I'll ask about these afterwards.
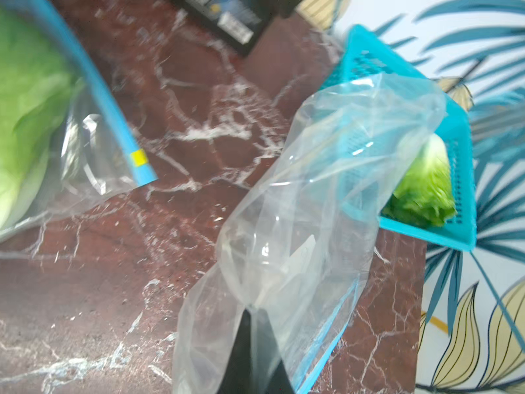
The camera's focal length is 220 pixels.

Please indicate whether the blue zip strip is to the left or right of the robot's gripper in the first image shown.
Left

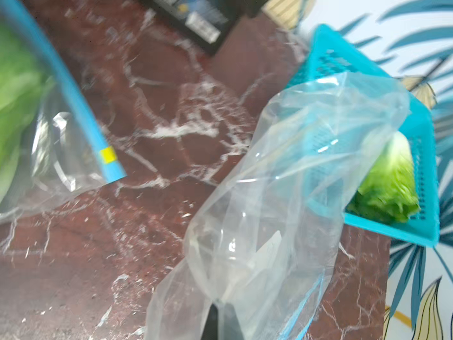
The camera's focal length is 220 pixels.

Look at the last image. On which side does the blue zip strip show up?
Left

